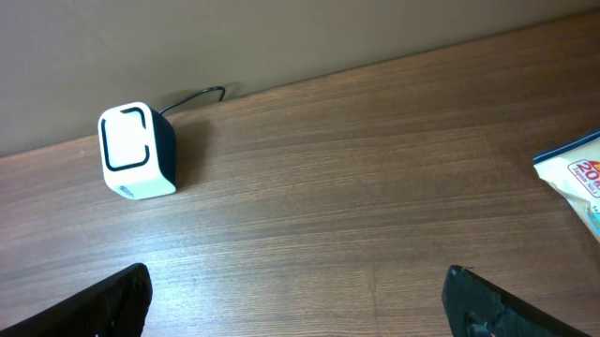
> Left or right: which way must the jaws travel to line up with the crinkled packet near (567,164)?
I'm going with right.
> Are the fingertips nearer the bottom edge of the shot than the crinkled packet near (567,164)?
Yes.
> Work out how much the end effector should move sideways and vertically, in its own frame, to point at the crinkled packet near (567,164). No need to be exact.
You'd move 28 cm right and 6 cm down.
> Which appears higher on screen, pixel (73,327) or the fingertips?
In the camera image, the fingertips appear higher than pixel (73,327).
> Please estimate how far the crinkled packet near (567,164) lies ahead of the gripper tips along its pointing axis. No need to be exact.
The crinkled packet near (567,164) is 22 cm ahead.
